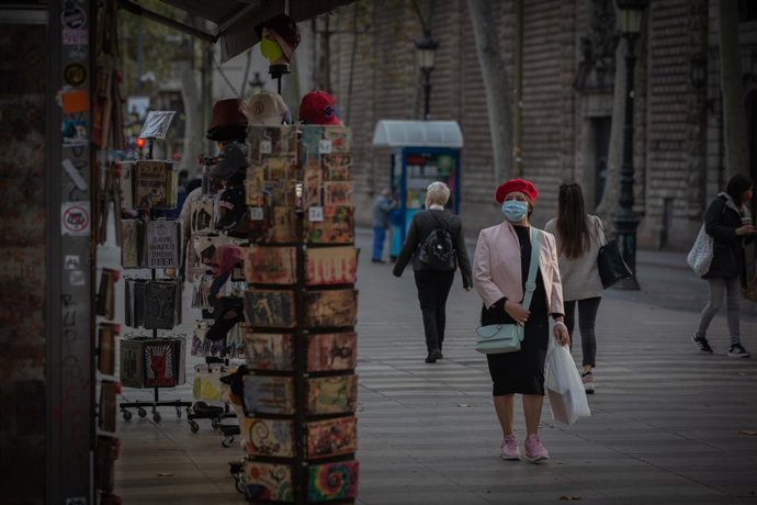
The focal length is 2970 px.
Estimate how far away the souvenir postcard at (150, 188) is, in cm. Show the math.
Edge pixels: (152, 160), (152, 209)
Physical span ≈ 34.9 cm
Span in the image = 209 - 160 = 49 px
Depth = focal length · physical span / span in the image = 2970 · 34.9 / 49 = 2115.4 cm
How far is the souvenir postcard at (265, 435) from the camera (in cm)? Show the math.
Edge pixels: (244, 438), (293, 438)
Physical span ≈ 23.8 cm
Span in the image = 293 - 244 = 49 px
Depth = focal length · physical span / span in the image = 2970 · 23.8 / 49 = 1442.6 cm
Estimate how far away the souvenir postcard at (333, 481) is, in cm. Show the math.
Edge pixels: (307, 481), (358, 481)
Physical span ≈ 25.2 cm
Span in the image = 358 - 307 = 51 px
Depth = focal length · physical span / span in the image = 2970 · 25.2 / 51 = 1467.5 cm
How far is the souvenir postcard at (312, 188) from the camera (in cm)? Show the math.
Edge pixels: (312, 164), (313, 206)
Physical span ≈ 20.5 cm
Span in the image = √((313 - 312)² + (206 - 164)²) = 42 px
Depth = focal length · physical span / span in the image = 2970 · 20.5 / 42 = 1449.6 cm
